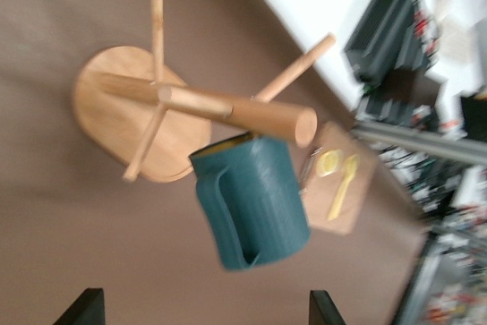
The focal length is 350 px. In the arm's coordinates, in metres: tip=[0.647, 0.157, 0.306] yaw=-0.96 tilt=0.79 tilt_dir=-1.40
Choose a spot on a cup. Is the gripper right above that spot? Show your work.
Cup: pixel (248, 187)
Going straight down, the gripper lands at: (28, 144)
Gap right in the image ≈ 0.081 m
Gap up in the image ≈ 0.009 m, after correcting for the viewing angle (in raw pixels, the point is below the landing spot)
Image right, in the arm's axes = (cos(yaw), sin(yaw)) = (cos(-0.96), sin(-0.96)) = (0.574, -0.819)
Image up, in the arm's axes = (-sin(yaw), cos(yaw)) = (0.819, 0.574)
Move = gap right × image right + gap up × image up = 0.081 × (0.574, -0.819) + 0.009 × (0.819, 0.574) = (0.054, -0.061) m
New position = tip + move = (0.647, 0.157) + (0.054, -0.061) = (0.701, 0.096) m
Distance to move = √(0.054² + (-0.061)²) = 0.081 m
Lined up (within 0.02 m)? 0.081 ≥ 0.02, so no
